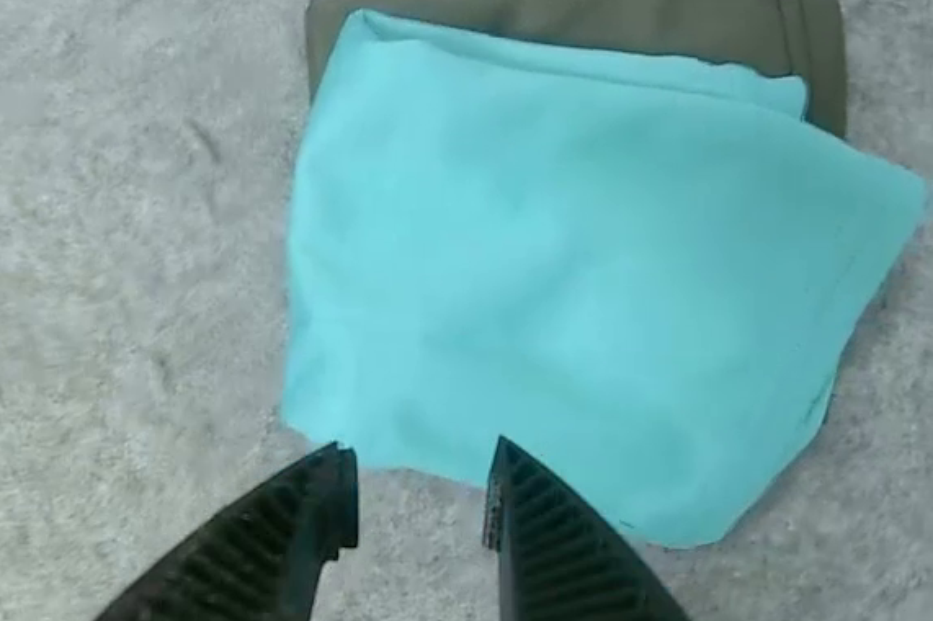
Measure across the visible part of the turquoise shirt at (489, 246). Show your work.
True size ≈ 17.9 cm
Edge pixels: (293, 194), (845, 342)
Size in pixels = √((845 - 293)² + (342 - 194)²) = 571 px
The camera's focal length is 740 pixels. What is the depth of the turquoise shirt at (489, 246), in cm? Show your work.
Depth = focal length · true size / size in pixels = 740 · 17.9 / 571 = 23.2 cm
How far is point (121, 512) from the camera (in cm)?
27.5
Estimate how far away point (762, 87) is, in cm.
22.3
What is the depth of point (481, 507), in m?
0.275
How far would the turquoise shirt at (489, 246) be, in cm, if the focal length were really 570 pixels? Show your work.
Depth = focal length · true size / size in pixels = 570 · 17.9 / 571 = 17.9 cm
